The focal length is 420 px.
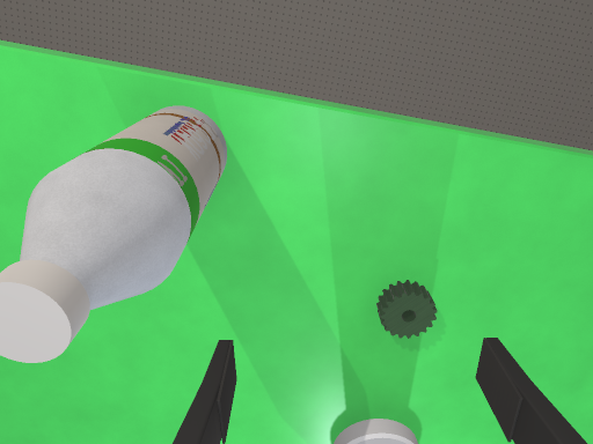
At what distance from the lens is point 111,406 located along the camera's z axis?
419mm

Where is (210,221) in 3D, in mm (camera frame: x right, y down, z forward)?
(-69, 0, 337)

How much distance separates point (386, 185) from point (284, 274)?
0.113 meters

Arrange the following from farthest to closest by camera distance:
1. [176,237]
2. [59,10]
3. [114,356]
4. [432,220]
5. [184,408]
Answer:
1. [59,10]
2. [184,408]
3. [114,356]
4. [432,220]
5. [176,237]

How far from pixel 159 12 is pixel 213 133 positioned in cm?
88.3

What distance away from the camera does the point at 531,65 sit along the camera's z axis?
105.6cm

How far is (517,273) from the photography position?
359 millimetres

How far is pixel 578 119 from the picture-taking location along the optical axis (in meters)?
1.113

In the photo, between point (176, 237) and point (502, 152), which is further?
point (502, 152)

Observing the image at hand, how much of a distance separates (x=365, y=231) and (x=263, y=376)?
177 millimetres

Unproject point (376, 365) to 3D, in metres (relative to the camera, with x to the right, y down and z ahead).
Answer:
(0.076, 0.137, 0.400)

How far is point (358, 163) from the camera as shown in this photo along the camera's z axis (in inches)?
12.52

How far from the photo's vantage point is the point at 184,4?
99.5cm

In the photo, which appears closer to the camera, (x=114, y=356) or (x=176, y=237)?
(x=176, y=237)

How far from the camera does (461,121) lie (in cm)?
111.3

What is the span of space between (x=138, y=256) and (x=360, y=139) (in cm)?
19.8

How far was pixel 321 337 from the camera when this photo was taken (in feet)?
1.263

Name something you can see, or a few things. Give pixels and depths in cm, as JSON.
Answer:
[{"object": "gear", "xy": [404, 301], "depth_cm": 34.7}, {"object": "bottle", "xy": [108, 228], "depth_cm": 15.4}]
